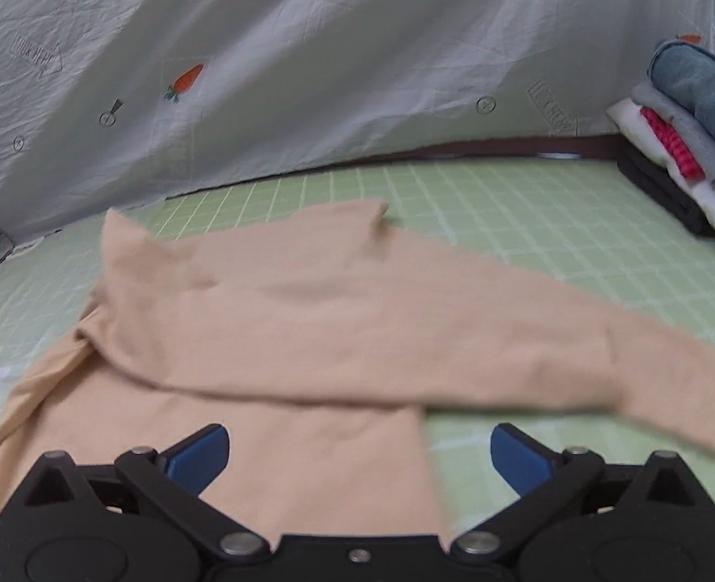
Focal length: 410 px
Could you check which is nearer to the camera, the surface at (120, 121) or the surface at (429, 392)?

surface at (429, 392)

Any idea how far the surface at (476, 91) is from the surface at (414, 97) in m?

0.087

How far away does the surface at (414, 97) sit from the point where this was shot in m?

0.514

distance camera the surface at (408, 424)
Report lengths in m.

0.212

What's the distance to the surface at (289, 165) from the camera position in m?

0.574

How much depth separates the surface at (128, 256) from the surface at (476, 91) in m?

0.184

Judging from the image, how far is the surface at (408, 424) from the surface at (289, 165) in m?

0.462

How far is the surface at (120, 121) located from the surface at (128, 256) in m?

0.360

